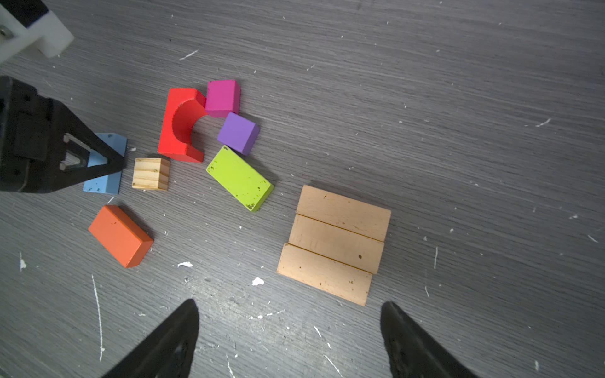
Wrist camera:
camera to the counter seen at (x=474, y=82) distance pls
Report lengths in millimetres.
Roughly 187 mm from the viewpoint.
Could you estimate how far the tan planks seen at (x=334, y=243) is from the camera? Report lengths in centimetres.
The tan planks seen at (x=334, y=243) sits about 17.5 cm away.
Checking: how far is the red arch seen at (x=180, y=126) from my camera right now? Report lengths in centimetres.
It's 20.8 cm away.
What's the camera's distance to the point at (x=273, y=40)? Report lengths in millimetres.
Roughly 224 mm from the viewpoint.
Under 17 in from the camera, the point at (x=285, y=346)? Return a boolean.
true
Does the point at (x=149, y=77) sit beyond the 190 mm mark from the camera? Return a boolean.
true
